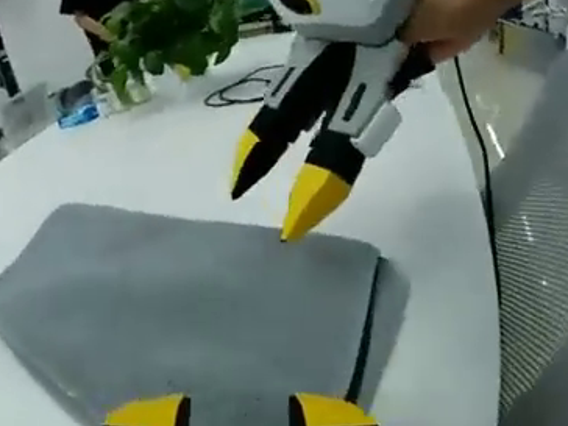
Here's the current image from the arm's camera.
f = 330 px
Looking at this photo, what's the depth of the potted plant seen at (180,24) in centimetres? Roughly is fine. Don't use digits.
Fifty-eight centimetres

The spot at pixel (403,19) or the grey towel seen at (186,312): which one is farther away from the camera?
The grey towel seen at (186,312)

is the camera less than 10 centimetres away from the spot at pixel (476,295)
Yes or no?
No

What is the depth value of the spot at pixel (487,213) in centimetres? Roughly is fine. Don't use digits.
Twenty-eight centimetres

